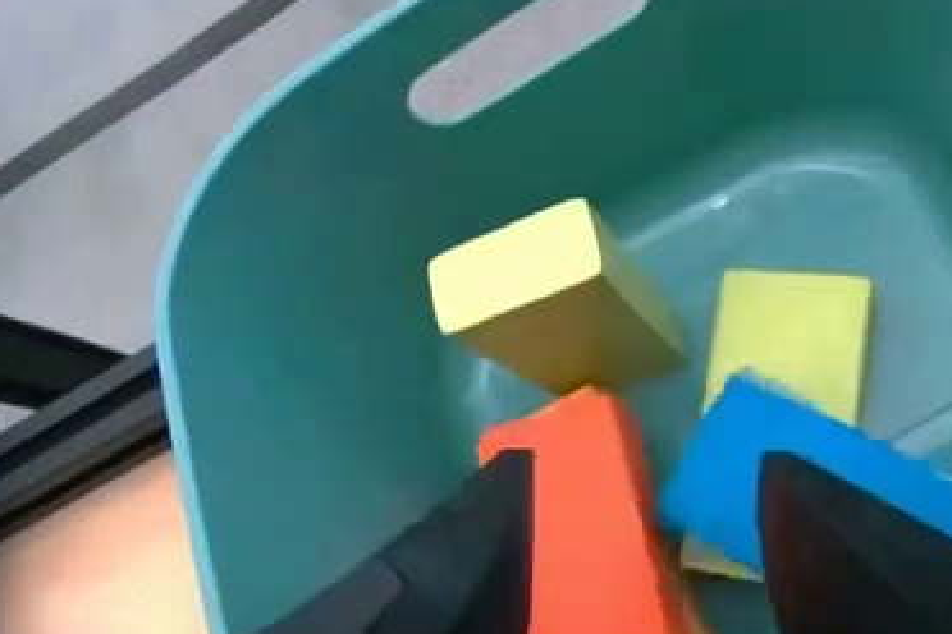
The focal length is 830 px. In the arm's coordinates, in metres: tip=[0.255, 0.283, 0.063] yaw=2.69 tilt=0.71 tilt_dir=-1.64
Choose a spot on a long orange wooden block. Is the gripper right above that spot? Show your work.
Long orange wooden block: at (600, 579)
Where the gripper would land: (693, 526)
Error right in the picture ≈ -0.017 m
Error up in the picture ≈ -0.008 m
Picture right, in the arm's axes = (cos(yaw), sin(yaw)) = (cos(2.69), sin(2.69)) = (-0.900, 0.436)
Picture up, in the arm's axes = (-sin(yaw), cos(yaw)) = (-0.436, -0.900)
Move = error right · picture right + error up · picture up = -0.017 · (-0.900, 0.436) + (-0.008) · (-0.436, -0.900) = (0.019, 0.000) m
Target = tip + move = (0.255, 0.283) + (0.019, 0.000) = (0.274, 0.283) m
Distance to move = √(0.019² + 0.000²) = 0.019 m
Lined up (within 0.02 m)? 0.019 < 0.02, so yes
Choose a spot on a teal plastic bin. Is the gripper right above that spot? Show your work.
Teal plastic bin: at (333, 223)
Where the gripper would land: (693, 526)
Error right in the picture ≈ -0.060 m
Error up in the picture ≈ 0.055 m
Picture right, in the arm's axes = (cos(yaw), sin(yaw)) = (cos(2.69), sin(2.69)) = (-0.900, 0.436)
Picture up, in the arm's axes = (-sin(yaw), cos(yaw)) = (-0.436, -0.900)
Move = error right · picture right + error up · picture up = -0.060 · (-0.900, 0.436) + 0.055 · (-0.436, -0.900) = (0.030, -0.076) m
Target = tip + move = (0.255, 0.283) + (0.030, -0.076) = (0.285, 0.207) m
Distance to move = √(0.030² + (-0.076)²) = 0.082 m
Lined up (within 0.02 m)? 0.082 ≥ 0.02, so no
